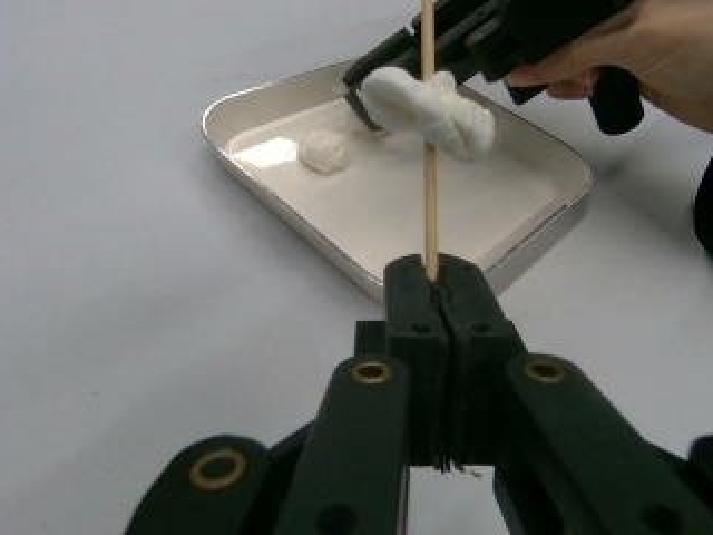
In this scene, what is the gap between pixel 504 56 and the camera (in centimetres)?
19.4

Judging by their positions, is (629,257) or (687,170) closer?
(629,257)

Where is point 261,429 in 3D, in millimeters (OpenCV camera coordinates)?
(-29, 49, 148)

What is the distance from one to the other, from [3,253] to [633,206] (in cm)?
28.9

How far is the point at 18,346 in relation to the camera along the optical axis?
6.17 inches

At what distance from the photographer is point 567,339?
187mm

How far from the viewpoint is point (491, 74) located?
0.199 m

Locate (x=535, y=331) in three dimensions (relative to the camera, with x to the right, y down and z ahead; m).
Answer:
(0.071, 0.025, 0.187)

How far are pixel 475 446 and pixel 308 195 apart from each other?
16.1 cm

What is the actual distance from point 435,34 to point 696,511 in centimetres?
24.2

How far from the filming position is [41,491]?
130 millimetres

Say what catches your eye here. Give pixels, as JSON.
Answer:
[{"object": "wooden skewer", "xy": [431, 177]}]

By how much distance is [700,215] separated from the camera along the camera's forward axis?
9.55 inches

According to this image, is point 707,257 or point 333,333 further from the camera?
point 707,257

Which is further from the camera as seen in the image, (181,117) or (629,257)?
(181,117)

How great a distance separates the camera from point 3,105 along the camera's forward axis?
23.9 cm

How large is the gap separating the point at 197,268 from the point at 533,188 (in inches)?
6.67

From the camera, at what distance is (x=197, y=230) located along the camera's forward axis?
200mm
